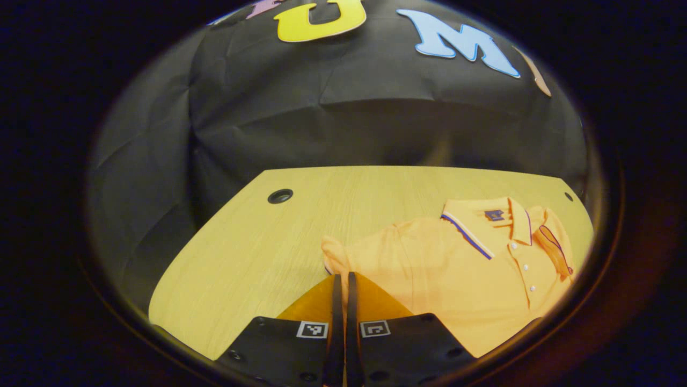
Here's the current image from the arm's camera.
**How far away from the viewer does pixel (236, 143) sit? I need it in metres. Digits only.**
0.477

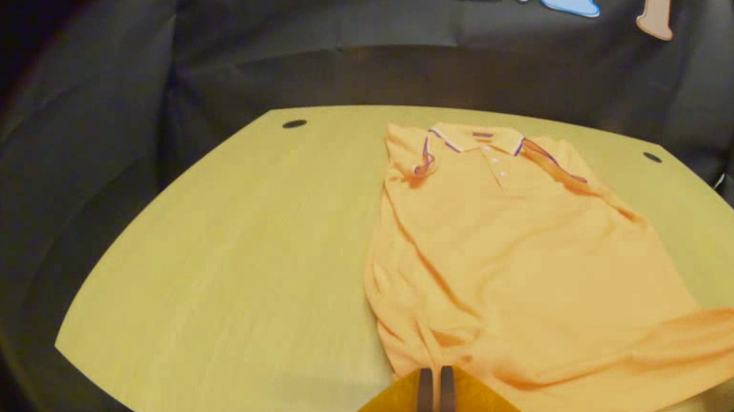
**How far away from the viewer does pixel (589, 291) sit? I need it in metres. Digits only.**
0.218

